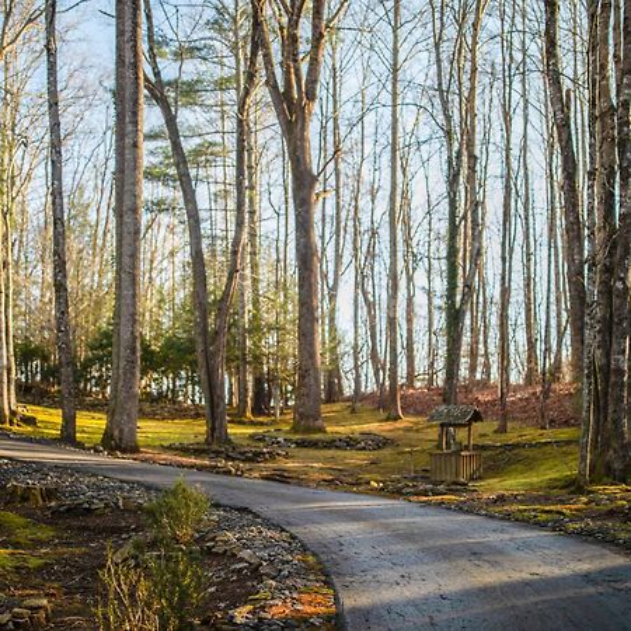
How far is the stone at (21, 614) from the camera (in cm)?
578.5
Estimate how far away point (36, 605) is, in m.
6.016
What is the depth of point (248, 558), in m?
7.141
